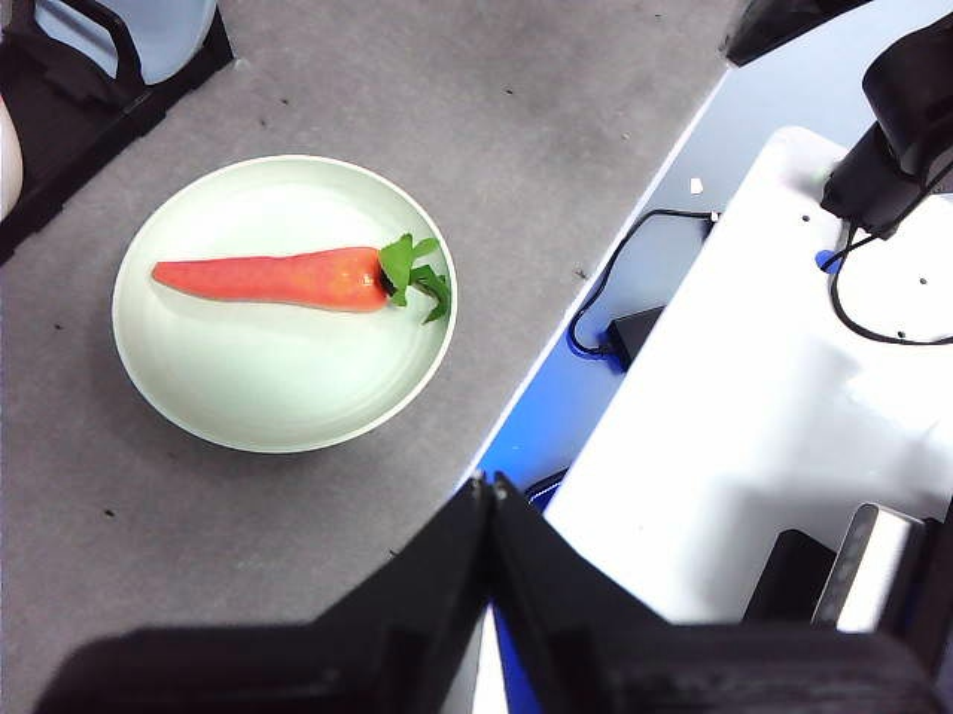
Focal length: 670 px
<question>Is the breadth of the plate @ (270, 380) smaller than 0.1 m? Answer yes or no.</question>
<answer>no</answer>
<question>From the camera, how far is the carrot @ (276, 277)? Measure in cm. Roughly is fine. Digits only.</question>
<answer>40</answer>
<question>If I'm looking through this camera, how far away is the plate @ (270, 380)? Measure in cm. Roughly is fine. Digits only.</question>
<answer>41</answer>
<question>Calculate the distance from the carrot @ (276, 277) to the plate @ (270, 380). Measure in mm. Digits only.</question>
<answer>62</answer>
